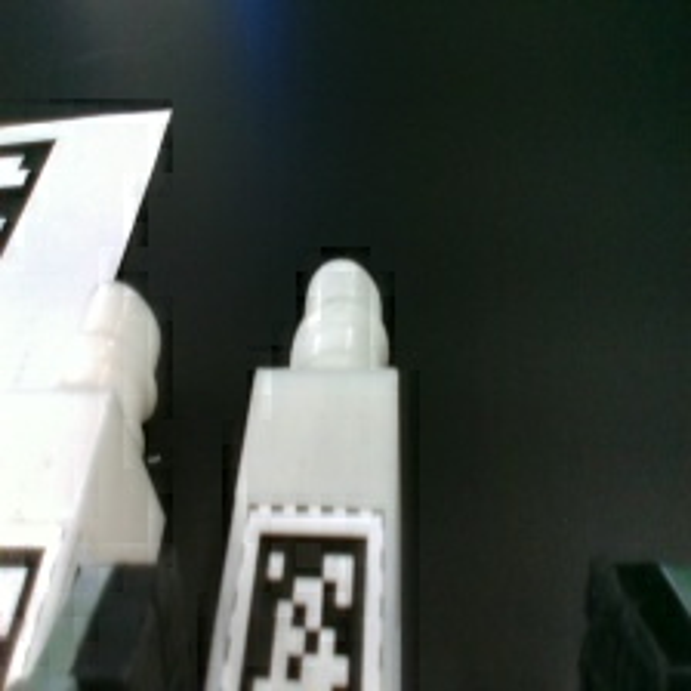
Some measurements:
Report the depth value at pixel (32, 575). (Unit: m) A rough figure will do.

0.09

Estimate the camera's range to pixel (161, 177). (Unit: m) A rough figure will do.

0.20

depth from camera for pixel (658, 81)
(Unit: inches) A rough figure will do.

7

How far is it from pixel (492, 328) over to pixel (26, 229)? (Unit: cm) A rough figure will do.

17

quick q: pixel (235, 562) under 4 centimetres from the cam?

Nope

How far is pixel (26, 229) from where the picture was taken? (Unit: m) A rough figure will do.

0.19

